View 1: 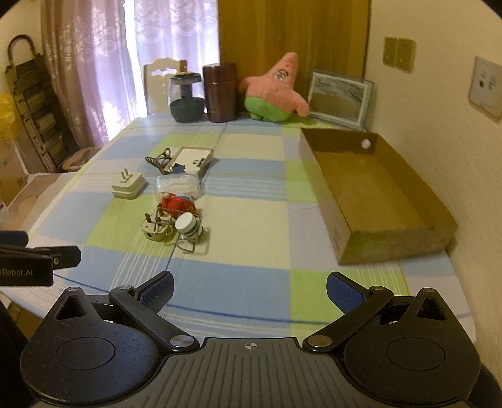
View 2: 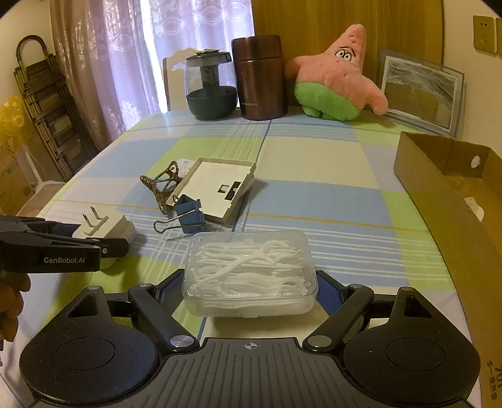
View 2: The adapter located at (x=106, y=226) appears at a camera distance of 208 millimetres.
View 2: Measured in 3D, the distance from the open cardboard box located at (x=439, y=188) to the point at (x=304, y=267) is 175 millimetres.
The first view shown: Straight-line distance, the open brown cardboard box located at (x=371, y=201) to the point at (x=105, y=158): 672 millimetres.
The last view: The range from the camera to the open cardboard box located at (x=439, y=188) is 178 millimetres.
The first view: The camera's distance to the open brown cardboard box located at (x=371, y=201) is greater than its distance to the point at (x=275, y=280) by 113 millimetres.
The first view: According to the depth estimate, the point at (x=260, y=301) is 273 millimetres from the camera.
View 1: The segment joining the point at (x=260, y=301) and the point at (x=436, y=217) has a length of 336 millimetres.
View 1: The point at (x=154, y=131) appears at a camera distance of 677 millimetres.
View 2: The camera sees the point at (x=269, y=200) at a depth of 273 millimetres.
